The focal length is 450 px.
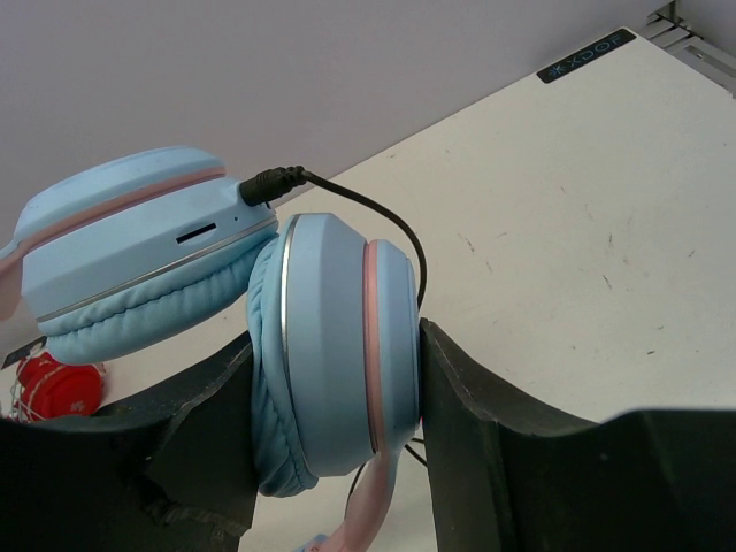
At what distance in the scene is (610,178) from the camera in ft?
1.395

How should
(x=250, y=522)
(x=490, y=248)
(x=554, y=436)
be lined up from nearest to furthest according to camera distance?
(x=554, y=436)
(x=250, y=522)
(x=490, y=248)

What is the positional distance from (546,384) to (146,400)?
32.3cm

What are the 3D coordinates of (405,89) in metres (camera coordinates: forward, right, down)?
(0.566, 0.047, -0.244)

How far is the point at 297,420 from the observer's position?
114 millimetres

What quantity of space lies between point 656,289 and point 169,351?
1.799ft

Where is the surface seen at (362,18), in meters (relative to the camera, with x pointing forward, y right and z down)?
(0.499, -0.006, -0.295)

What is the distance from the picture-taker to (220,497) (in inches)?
3.35

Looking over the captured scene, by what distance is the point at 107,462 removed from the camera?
47mm

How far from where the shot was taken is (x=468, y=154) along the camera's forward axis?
1.764 ft

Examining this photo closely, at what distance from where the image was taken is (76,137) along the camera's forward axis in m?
0.547

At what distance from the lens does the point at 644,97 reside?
46.3cm

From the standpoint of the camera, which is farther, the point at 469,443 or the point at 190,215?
the point at 190,215

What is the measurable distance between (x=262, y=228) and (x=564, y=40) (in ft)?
1.866

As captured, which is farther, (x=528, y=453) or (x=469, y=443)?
(x=469, y=443)

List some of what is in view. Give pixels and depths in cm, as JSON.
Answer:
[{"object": "earcup plug", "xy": [270, 184], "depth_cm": 13.5}]

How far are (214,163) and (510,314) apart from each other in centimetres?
31.0

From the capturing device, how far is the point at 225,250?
133 mm
